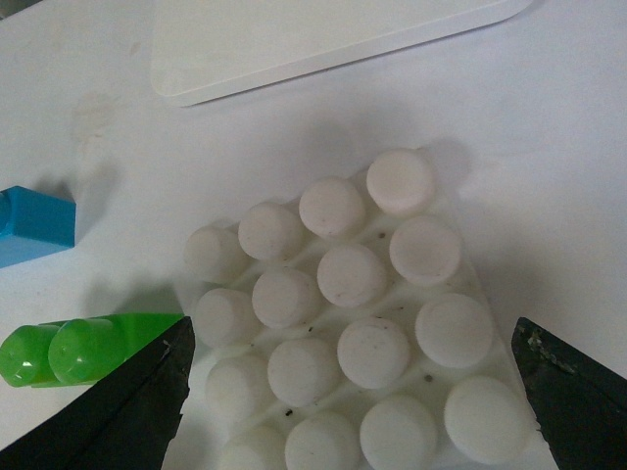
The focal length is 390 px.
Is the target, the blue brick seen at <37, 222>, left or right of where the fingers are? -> left
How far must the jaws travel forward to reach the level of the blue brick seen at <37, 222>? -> 119 millimetres
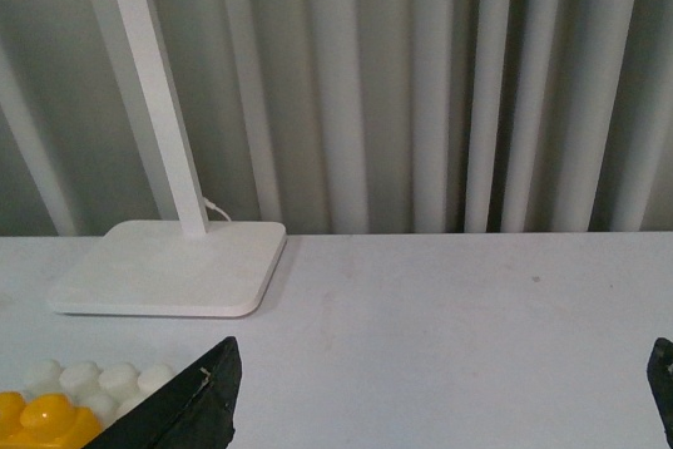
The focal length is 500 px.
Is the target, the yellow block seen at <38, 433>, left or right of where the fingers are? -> left
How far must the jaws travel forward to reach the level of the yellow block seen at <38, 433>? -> 126 millimetres
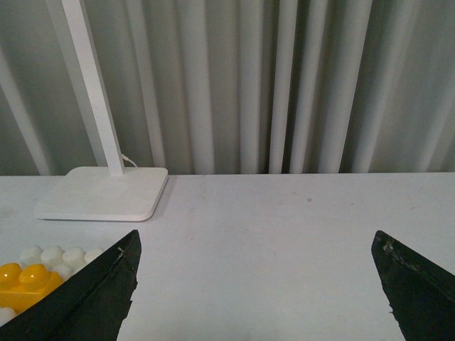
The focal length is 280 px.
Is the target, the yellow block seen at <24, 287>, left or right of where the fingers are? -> left
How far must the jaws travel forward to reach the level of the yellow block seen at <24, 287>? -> 125 millimetres
